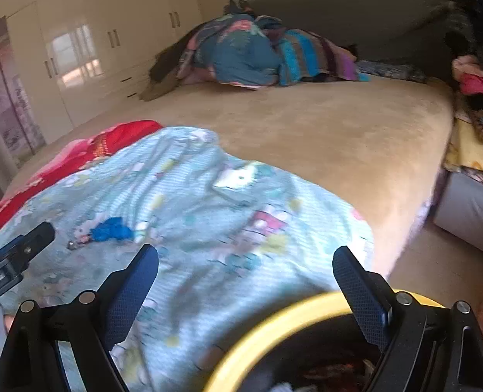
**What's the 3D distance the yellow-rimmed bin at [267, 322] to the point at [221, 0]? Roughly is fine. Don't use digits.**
two hundred ninety-nine centimetres

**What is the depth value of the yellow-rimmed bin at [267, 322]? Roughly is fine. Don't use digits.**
twenty centimetres

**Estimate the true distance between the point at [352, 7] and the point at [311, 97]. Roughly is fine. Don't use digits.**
ninety-one centimetres

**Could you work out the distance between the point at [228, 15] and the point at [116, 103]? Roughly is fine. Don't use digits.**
one hundred ninety centimetres

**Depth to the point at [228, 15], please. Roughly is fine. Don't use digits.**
one hundred eight centimetres

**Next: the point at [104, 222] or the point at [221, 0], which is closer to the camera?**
the point at [104, 222]

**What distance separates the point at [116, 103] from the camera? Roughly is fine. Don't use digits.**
two hundred thirty-eight centimetres

